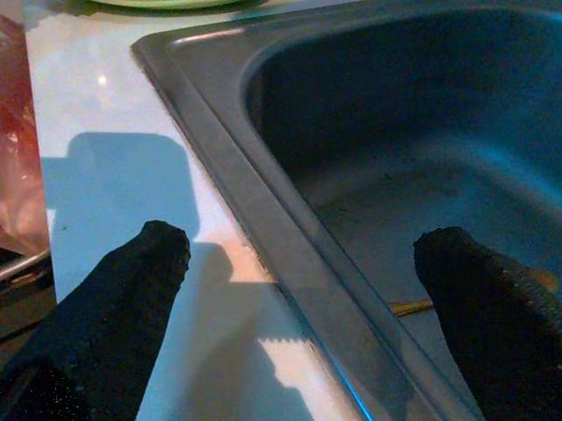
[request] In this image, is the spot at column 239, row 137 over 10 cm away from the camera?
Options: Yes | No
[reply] Yes
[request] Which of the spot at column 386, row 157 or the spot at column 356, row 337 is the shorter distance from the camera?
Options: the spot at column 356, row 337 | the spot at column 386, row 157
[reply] the spot at column 356, row 337
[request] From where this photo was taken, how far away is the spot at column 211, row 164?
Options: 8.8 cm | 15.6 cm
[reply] 15.6 cm
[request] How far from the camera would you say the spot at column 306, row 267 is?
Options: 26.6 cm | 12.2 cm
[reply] 12.2 cm
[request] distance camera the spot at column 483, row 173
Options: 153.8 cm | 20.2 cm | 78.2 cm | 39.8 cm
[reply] 39.8 cm
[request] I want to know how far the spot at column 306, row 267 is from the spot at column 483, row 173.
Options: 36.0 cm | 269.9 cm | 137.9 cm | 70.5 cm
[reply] 36.0 cm
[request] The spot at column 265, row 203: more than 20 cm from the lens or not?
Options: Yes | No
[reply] No
